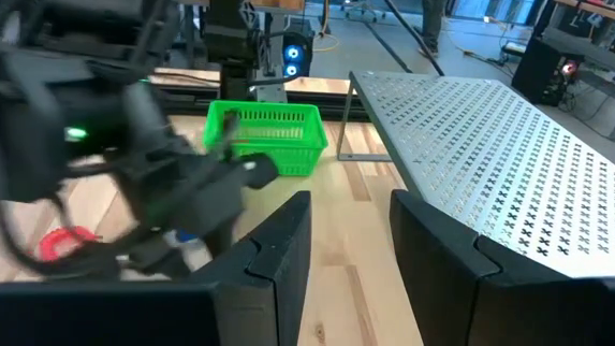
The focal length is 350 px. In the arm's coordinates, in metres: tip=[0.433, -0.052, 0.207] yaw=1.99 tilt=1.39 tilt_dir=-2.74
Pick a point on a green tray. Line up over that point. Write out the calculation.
Green tray: pixel (279, 131)
Going straight down, the gripper lands: below the image
Gap right in the image: about -0.063 m
Gap up in the image: about 0.386 m
Image right, in the arm's axes = (cos(yaw), sin(yaw)) = (cos(1.99), sin(1.99)) = (-0.407, 0.913)
Image up, in the arm's axes = (-sin(yaw), cos(yaw)) = (-0.913, -0.407)
Move = gap right * image right + gap up * image up = -0.063 * (-0.407, 0.913) + 0.386 * (-0.913, -0.407) = (-0.327, -0.215) m
Target = tip + move = (0.433, -0.052) + (-0.327, -0.215) = (0.106, -0.267) m
Distance to move = sqrt((-0.327)^2 + (-0.215)^2) = 0.391 m
Lined up already (within 0.02 m)? 0.391 >= 0.02, so no
